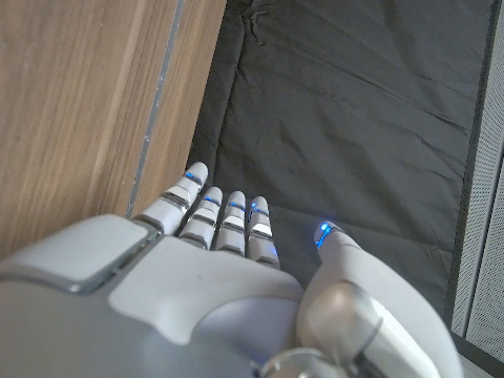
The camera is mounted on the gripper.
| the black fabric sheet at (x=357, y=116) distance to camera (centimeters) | 63.0 |
